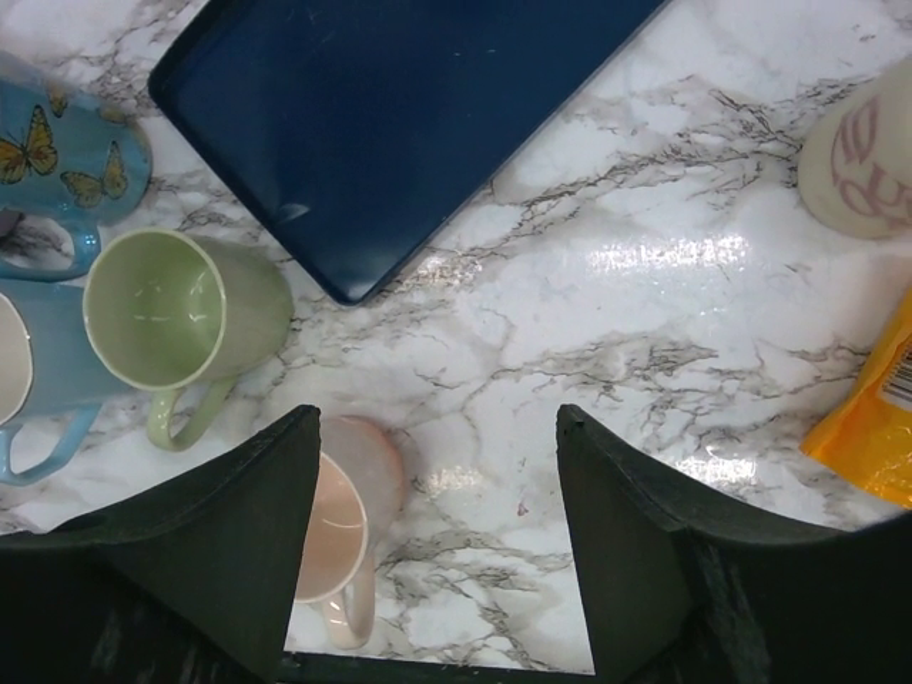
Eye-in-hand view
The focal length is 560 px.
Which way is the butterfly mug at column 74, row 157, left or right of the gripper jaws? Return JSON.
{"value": "left"}
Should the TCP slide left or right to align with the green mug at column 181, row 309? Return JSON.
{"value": "left"}
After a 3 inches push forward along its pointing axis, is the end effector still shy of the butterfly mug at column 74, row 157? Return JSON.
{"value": true}
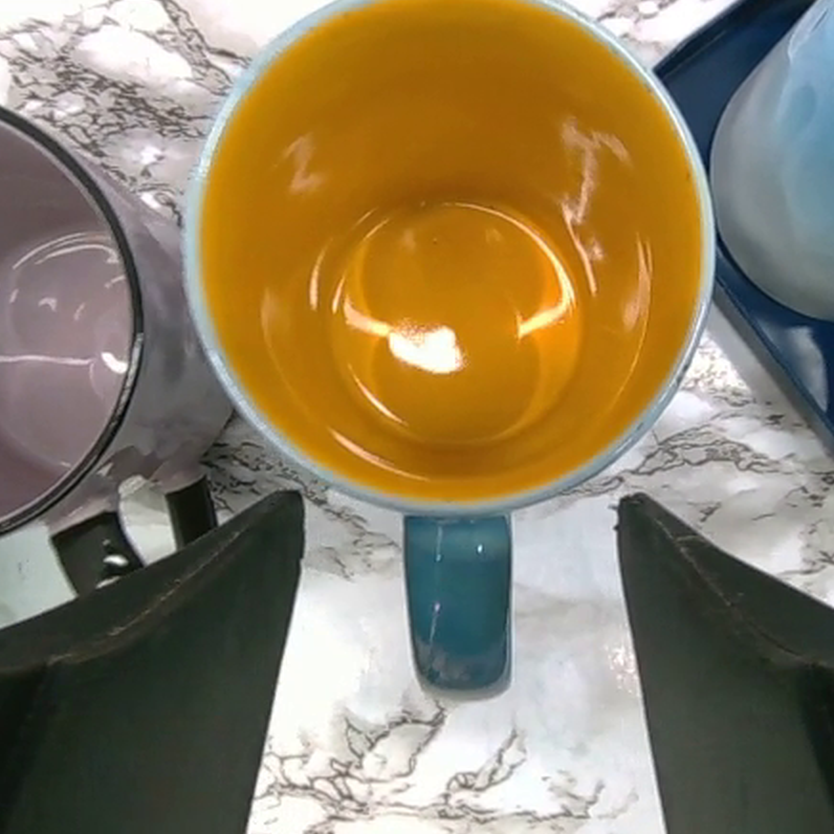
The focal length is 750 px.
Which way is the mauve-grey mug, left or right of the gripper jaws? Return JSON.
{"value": "left"}
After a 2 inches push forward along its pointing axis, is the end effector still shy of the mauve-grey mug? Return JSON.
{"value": true}
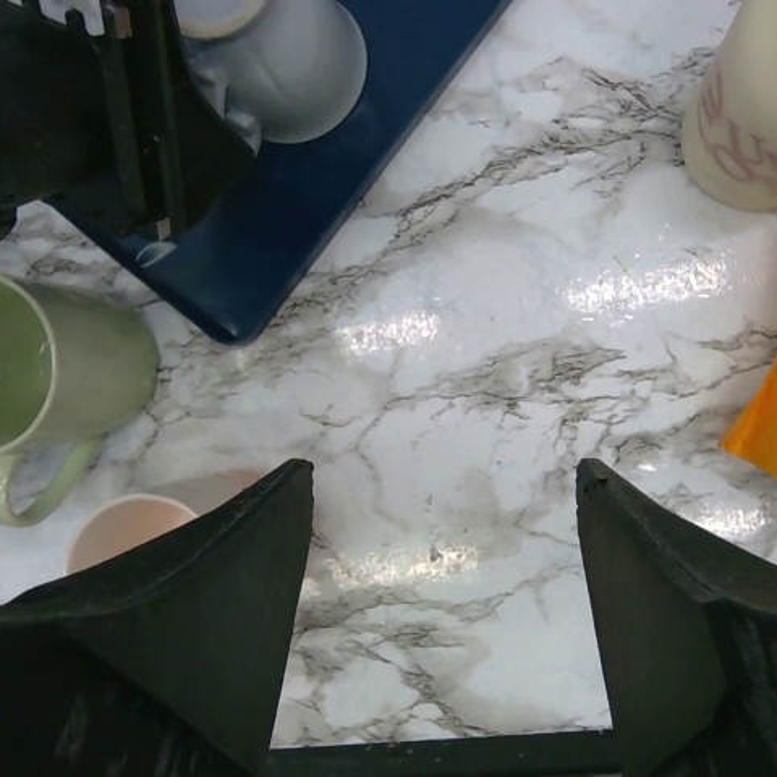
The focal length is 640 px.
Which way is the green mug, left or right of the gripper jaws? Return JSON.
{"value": "left"}
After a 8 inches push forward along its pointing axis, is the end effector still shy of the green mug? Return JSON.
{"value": false}
